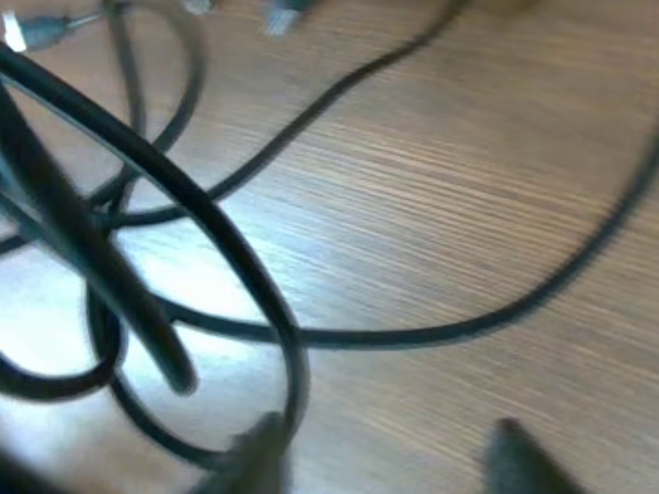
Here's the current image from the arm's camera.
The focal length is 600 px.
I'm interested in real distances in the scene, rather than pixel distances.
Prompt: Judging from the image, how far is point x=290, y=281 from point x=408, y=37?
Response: roughly 110 millimeters

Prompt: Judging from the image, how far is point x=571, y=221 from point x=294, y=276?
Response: roughly 116 millimeters

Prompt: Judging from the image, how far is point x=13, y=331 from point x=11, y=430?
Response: roughly 71 millimeters

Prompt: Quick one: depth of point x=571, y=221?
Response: 184 millimeters from the camera.

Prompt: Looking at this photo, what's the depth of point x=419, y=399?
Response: Around 229 millimeters.

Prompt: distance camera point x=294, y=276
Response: It's roughly 252 millimeters from the lens.

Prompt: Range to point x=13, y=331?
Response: Estimated at 385 millimeters.

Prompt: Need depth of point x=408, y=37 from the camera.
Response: I'd say 205 millimeters.

